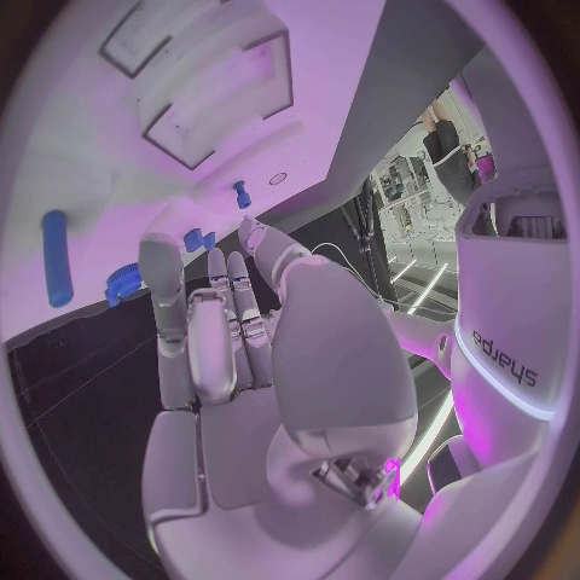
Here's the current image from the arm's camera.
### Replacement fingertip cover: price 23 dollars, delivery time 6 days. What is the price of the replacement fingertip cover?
The replacement fingertip cover costs 23 dollars.

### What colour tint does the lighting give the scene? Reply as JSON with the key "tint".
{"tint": "purple"}

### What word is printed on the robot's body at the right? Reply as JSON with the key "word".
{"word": "sharpa"}

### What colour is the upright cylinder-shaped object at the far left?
It is blue.

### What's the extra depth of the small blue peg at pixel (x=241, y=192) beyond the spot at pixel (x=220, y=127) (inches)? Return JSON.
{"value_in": 3.0}

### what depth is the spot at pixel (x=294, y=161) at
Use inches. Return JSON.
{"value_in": 5.9}

